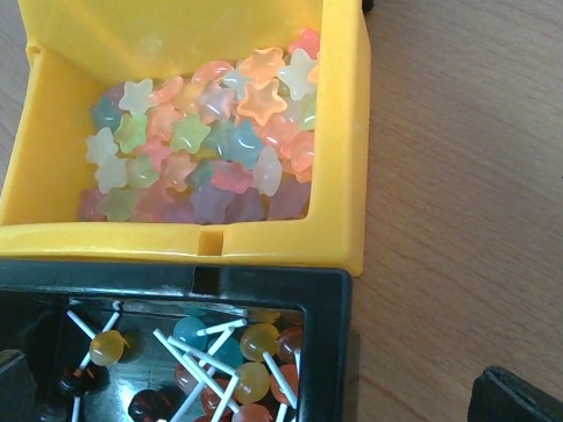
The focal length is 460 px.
black bin visible: Yes.
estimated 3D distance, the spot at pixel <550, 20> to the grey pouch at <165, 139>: Not in frame.
